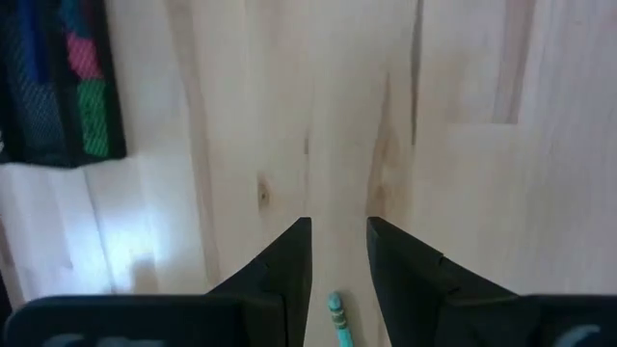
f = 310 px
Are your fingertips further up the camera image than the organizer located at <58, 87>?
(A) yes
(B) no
B
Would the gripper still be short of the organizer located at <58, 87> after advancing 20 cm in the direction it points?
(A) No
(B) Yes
A
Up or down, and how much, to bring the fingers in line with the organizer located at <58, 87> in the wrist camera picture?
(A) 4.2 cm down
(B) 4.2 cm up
B
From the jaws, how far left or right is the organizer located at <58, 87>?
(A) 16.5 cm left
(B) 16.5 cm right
A
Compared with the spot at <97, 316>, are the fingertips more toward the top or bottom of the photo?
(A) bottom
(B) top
B
